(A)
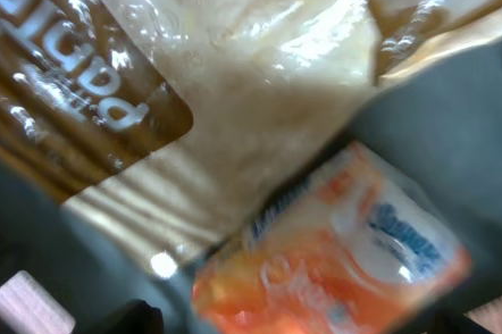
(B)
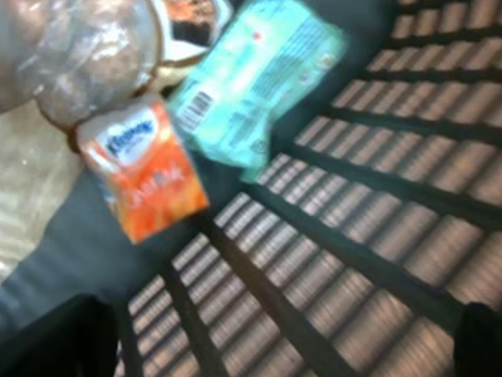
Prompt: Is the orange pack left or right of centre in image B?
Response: left

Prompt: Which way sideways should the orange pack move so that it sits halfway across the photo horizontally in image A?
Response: left

